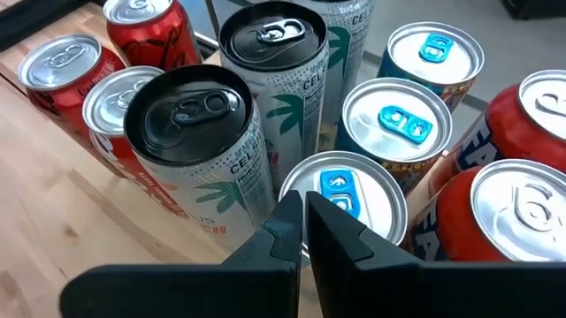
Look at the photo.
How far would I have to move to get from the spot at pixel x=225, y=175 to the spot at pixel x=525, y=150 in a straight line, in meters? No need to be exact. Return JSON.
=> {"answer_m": 0.15}
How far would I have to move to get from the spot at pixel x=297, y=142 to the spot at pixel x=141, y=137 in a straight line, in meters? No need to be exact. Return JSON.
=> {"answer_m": 0.09}
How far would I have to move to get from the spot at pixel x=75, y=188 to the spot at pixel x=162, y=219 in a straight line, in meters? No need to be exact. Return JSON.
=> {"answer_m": 0.12}
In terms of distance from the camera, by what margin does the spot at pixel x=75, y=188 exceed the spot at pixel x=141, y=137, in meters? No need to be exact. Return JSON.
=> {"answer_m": 0.22}
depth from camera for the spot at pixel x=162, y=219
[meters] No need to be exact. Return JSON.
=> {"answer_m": 0.31}
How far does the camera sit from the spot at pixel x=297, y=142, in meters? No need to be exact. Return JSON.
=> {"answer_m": 0.18}
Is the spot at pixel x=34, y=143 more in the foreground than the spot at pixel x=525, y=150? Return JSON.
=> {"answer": false}
